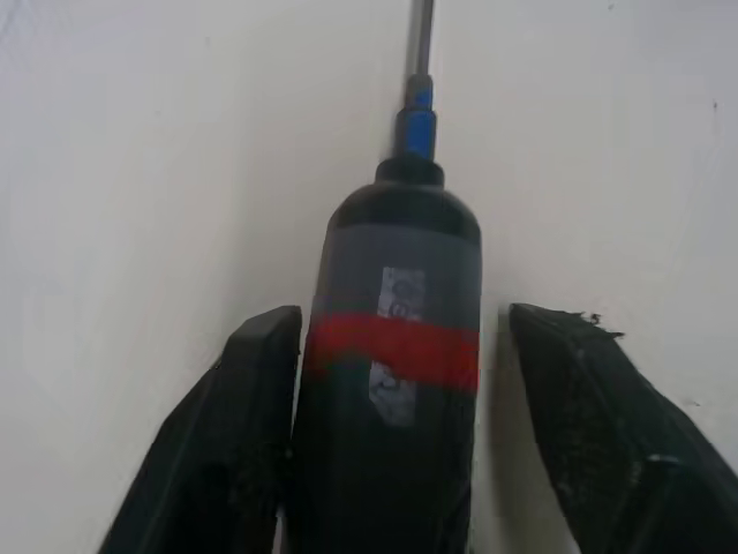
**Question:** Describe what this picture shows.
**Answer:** A dark cylindrical tool with a red band and a thin metal shaft, which looks like an electric screwdriver, lies on a whitish surface between two black gripper fingers.

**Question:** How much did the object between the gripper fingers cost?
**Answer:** The photo doesn't show what it cost, so I can't tell.

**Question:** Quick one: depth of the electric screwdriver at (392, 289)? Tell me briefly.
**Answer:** About 0.082m from the camera.

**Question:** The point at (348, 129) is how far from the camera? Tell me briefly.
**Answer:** Roughly 0.121m.

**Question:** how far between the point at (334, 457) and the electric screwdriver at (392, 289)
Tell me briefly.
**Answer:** About 0.030m, straight-line.

